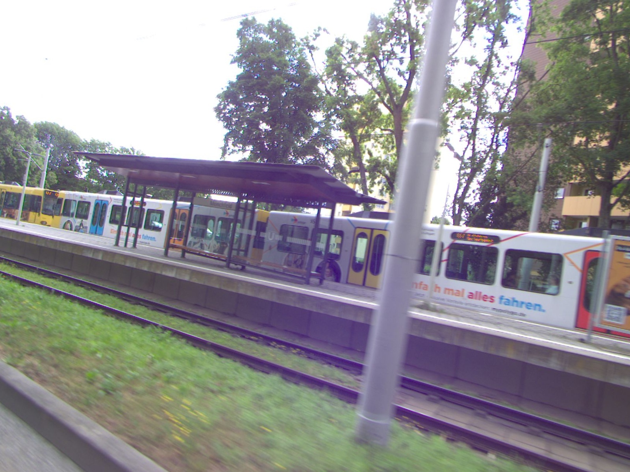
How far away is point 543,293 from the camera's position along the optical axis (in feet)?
41.9

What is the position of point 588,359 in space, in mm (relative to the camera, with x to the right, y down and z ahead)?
(4385, 1907, 6024)

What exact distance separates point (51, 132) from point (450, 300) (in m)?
92.2

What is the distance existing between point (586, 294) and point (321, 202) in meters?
7.56

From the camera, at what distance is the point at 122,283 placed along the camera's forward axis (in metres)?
13.6

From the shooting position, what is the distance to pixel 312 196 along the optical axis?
11723mm

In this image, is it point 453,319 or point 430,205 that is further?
point 453,319

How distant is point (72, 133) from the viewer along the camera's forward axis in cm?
8202

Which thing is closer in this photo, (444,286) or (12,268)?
(444,286)

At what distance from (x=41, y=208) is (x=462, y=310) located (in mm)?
29330

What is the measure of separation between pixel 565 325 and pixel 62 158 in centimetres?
9324

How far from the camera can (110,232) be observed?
23378 mm

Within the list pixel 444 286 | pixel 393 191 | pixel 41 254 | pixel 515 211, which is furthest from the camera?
pixel 515 211

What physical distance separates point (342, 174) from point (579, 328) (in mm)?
16709

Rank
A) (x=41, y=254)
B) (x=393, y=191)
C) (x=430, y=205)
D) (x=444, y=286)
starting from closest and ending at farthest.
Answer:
1. (x=430, y=205)
2. (x=444, y=286)
3. (x=41, y=254)
4. (x=393, y=191)

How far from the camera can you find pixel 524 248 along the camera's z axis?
1108 centimetres

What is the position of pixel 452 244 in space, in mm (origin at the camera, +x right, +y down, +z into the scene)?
(4422, 258, 12300)

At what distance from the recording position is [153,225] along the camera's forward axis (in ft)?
72.6

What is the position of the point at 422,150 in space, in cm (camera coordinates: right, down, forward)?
(99, -75, 354)

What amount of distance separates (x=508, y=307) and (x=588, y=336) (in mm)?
2336

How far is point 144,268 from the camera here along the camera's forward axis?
1195 centimetres

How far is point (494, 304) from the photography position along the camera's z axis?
1132 centimetres

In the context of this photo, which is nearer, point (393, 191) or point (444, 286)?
point (444, 286)
